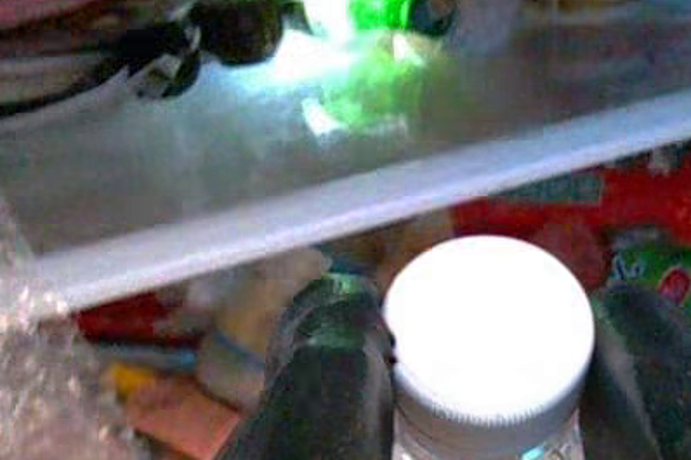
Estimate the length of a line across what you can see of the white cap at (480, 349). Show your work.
True span ~ 2.5 cm
Opposite edges: (396, 363), (593, 332)
Apparent span = sqrt((593 - 396)**2 + (363 - 332)**2) = 199 px
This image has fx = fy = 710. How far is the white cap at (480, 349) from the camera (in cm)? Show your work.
Depth = focal length * true span / apparent span = 710 * 2.5 / 199 = 8.9 cm
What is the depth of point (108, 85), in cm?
42.5
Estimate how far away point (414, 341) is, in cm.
8.8
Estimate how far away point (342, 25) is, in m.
0.510
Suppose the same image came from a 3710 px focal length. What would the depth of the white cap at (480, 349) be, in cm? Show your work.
Depth = focal length * true span / apparent span = 3710 * 2.5 / 199 = 46.6 cm
